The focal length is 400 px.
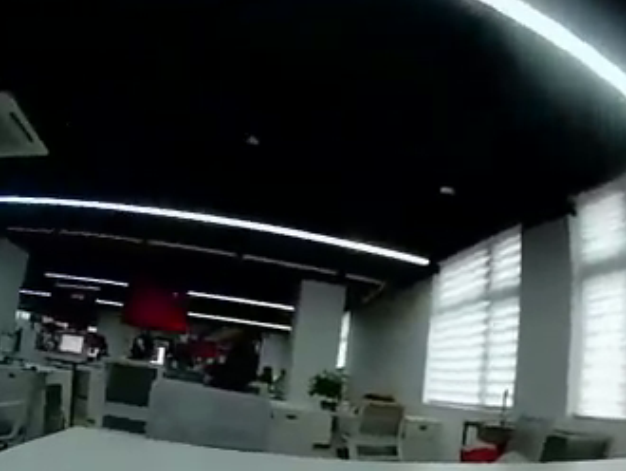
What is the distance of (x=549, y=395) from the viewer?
251.7cm

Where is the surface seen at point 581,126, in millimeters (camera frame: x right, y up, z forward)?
(1783, 906, 2322)

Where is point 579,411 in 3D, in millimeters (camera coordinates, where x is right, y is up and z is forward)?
(1876, -1160, 2180)

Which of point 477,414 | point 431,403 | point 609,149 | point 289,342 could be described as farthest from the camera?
point 289,342

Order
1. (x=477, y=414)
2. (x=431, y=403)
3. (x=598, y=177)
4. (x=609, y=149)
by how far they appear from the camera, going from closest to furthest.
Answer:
(x=609, y=149) < (x=598, y=177) < (x=477, y=414) < (x=431, y=403)

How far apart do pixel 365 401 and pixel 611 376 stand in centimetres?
205.3

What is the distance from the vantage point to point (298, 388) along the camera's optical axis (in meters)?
5.011

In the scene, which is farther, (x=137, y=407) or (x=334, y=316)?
(x=334, y=316)

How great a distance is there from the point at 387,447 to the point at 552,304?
6.104 feet

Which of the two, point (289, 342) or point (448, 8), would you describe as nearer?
point (448, 8)

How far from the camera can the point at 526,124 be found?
2516mm

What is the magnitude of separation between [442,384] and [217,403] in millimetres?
3529

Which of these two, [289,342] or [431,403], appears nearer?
[431,403]

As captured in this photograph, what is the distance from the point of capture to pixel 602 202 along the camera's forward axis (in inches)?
102.51

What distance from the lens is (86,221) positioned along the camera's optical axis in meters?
4.794

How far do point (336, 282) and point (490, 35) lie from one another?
14.310ft

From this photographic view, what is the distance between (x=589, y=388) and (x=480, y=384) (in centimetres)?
141.9

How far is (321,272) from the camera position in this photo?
5.738 meters

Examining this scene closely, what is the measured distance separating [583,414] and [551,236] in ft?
5.249

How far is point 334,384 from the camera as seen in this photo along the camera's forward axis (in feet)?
12.684

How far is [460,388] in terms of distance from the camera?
3799 millimetres

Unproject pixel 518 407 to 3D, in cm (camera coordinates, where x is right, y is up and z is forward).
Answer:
(171.0, -138.3, 280.7)

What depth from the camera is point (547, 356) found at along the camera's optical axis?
2684 mm
